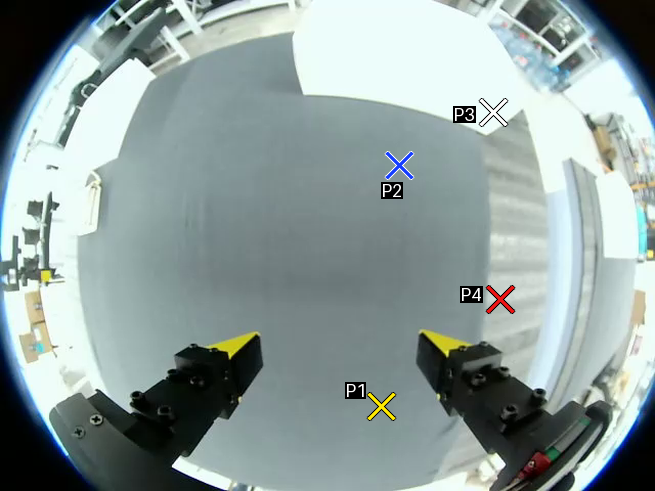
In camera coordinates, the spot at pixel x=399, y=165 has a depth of 0.32 m.
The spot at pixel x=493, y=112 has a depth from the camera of 0.26 m.
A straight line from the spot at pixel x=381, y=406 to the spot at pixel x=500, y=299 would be 0.30 m long.
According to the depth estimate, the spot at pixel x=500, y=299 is 0.33 m from the camera.
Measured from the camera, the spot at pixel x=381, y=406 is 0.33 m away.
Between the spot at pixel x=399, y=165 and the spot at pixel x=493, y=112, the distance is 0.23 m.
